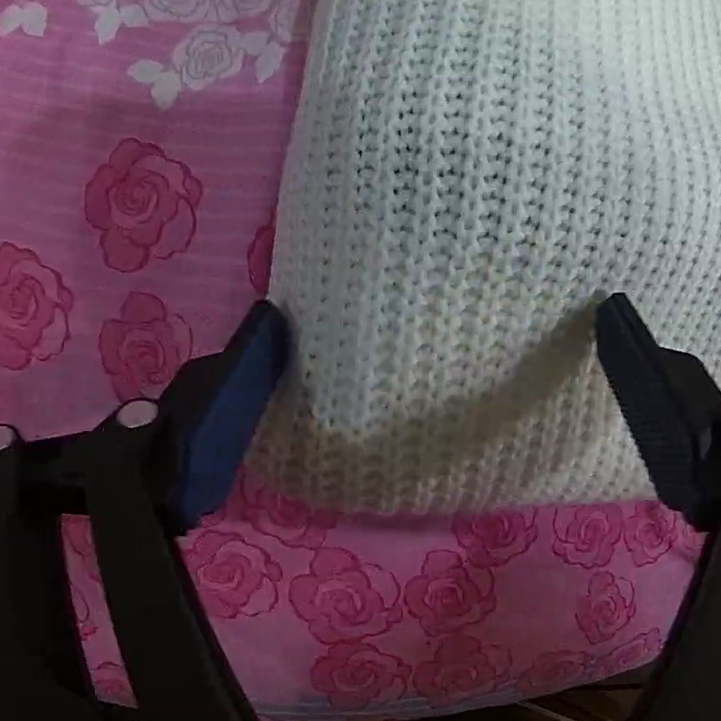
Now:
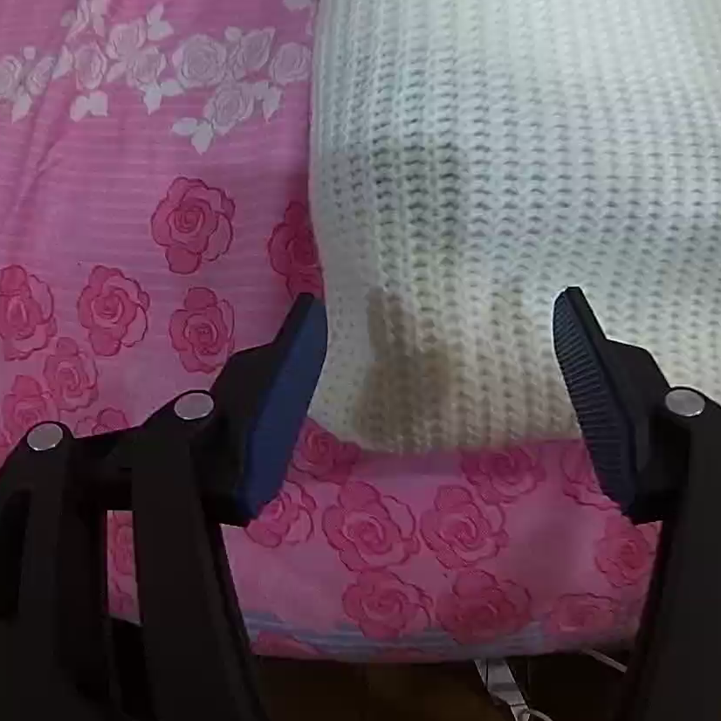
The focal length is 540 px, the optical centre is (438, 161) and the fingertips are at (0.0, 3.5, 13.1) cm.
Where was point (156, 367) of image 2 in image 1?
[78, 391]
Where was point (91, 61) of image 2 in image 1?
out of view
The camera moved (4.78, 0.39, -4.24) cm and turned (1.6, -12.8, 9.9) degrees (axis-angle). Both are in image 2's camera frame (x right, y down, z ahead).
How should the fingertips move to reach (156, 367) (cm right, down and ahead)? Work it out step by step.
In image 1: (78, 391)
Lens distortion: large, but it mostly cancels out here
Without the rotation = (78, 391) rotated by (-1.6, 12.8, -9.9) degrees = (268, 428)
Shift in x = 268 - 156 = 112 px
Pixels from centre = 268 - 438 = -170 px
Depth = (focal length * move right - pixels from centre * move ahead) / shift = (540 * 4.78 - (-170) * (-4.24)) / 112 = (2581.2 - 720.8) / 112 = 1860.4 / 112 = 16.6 cm
Right of the camera ≈ -10.2 cm
Down from the camera ≈ 7.4 cm
Offset = (right, down, depth) - fingertips = (-10.2, 7.4, 16.6) - (0.0, 3.5, 13.1) = (-10.2, 3.9, 3.5) cm
If I closed now, would that point be between the fingertips? no
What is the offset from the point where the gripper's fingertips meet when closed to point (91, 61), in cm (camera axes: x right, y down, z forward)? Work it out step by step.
In image 1: out of view, so can't triangulate
Depth by eye ≈ 21.3 cm
Right of the camera ≈ -16.4 cm
Down from the camera ≈ -4.7 cm
Offset = (right, down, depth) - fingertips = (-16.4, -4.7, 21.3) - (0.0, 3.5, 13.1) = (-16.4, -8.2, 8.2) cm
If I closed now, would that point be between the fingertips? no
